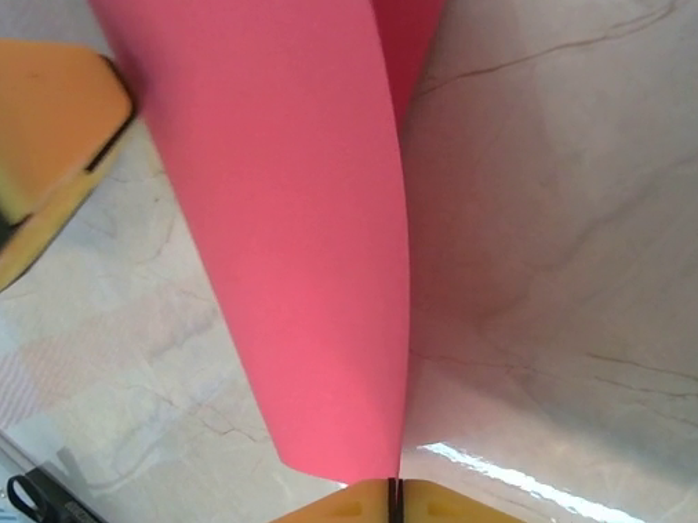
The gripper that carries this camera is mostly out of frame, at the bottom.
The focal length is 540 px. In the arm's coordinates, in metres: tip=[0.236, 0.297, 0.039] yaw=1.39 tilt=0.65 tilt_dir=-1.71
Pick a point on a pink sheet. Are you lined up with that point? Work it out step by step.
Pink sheet: pixel (254, 68)
Spot straight below the gripper: (479, 420)
Offset right in the image ≈ -0.051 m
Offset up in the image ≈ 0.067 m
Image right, in the arm's axes = (cos(yaw), sin(yaw)) = (cos(1.39), sin(1.39)) = (0.180, 0.984)
Image up, in the arm's axes = (-sin(yaw), cos(yaw)) = (-0.984, 0.180)
Move = offset right × image right + offset up × image up = -0.051 × (0.180, 0.984) + 0.067 × (-0.984, 0.180) = (-0.075, -0.038) m
Target = tip + move = (0.236, 0.297) + (-0.075, -0.038) = (0.161, 0.259) m
Distance to move = √((-0.075)² + (-0.038)²) = 0.084 m
Lined up (within 0.02 m)? 0.084 ≥ 0.02, so no
